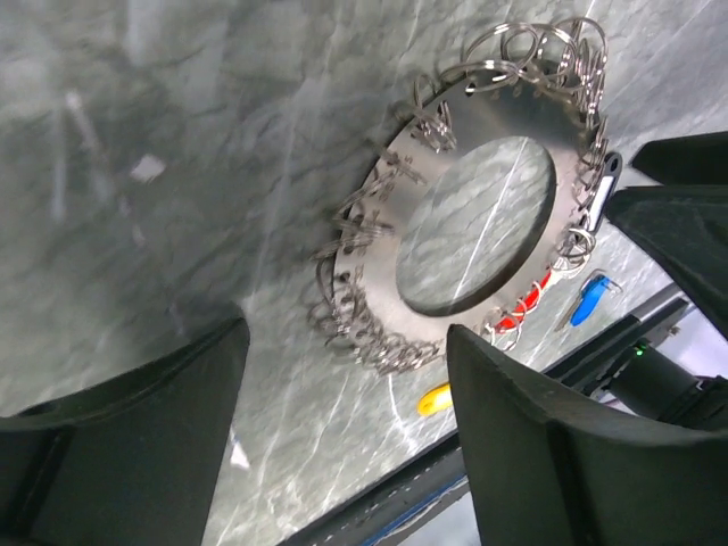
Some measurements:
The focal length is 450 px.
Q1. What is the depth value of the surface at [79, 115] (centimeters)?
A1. Its depth is about 9.2 cm.

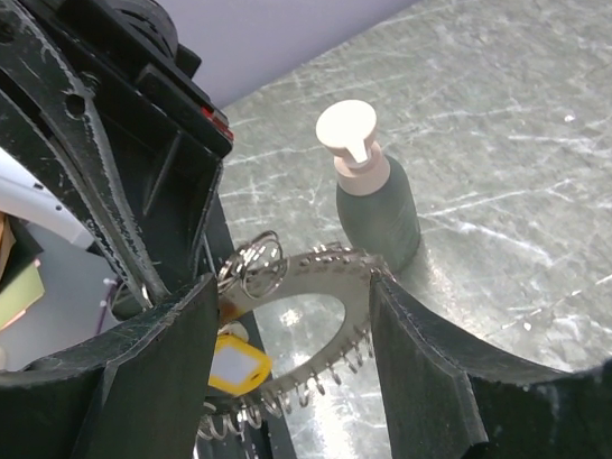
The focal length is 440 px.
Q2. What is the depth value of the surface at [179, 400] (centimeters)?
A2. Its depth is about 10.4 cm.

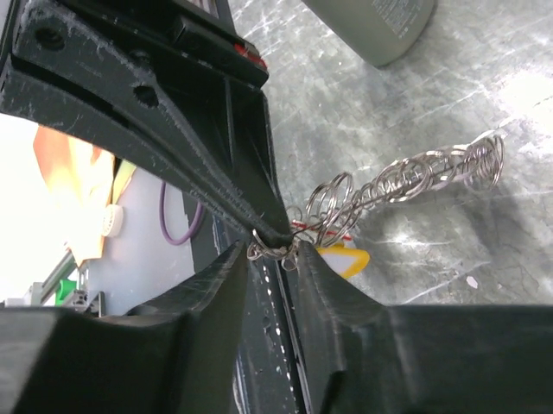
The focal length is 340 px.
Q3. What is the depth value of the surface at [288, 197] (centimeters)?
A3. Its depth is about 34.6 cm.

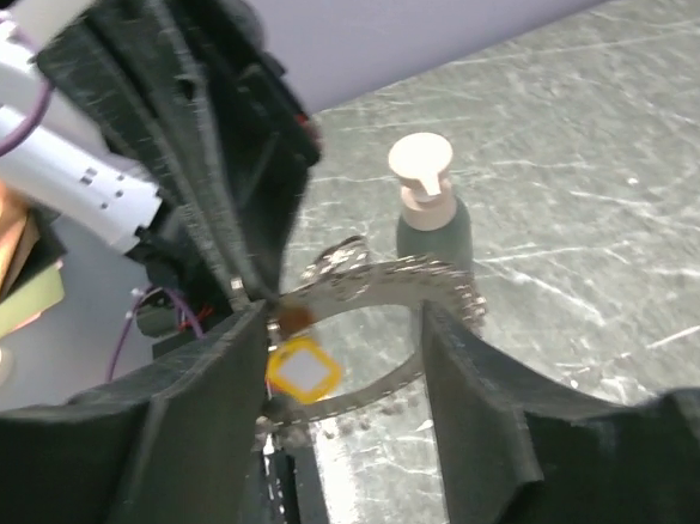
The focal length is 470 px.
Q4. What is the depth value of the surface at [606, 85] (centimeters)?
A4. Its depth is about 62.0 cm.

